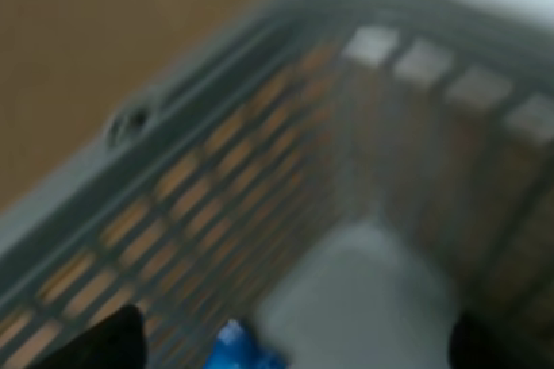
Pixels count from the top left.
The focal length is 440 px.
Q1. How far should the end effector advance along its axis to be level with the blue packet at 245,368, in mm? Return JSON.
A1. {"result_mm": 165}

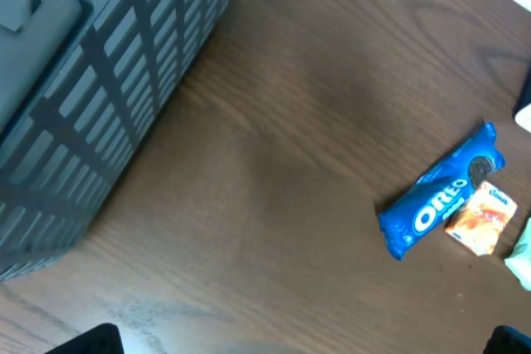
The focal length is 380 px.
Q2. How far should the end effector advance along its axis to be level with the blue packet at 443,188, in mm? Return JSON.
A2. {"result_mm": 311}

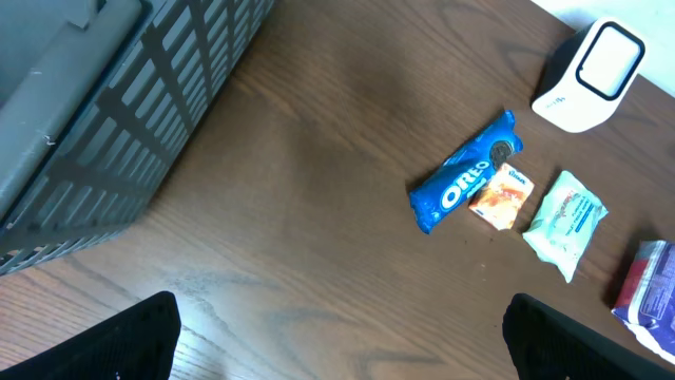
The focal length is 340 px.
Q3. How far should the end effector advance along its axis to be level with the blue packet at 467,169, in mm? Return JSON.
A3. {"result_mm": 312}

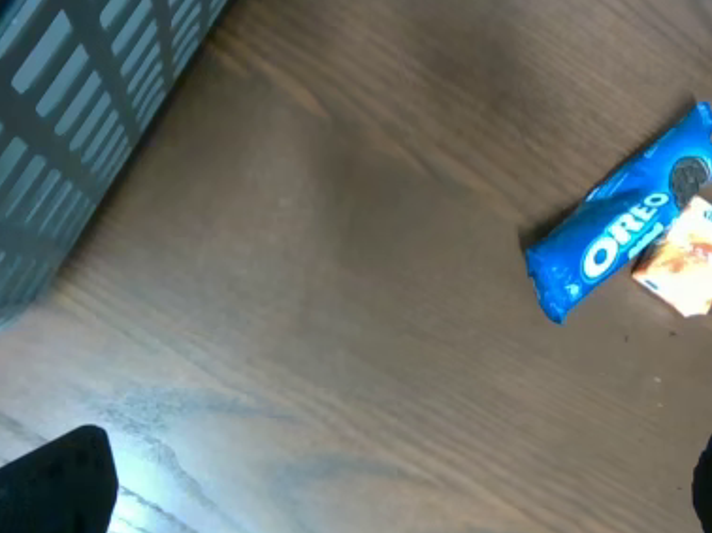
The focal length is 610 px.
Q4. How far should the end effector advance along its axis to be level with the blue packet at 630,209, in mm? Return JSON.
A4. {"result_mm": 309}

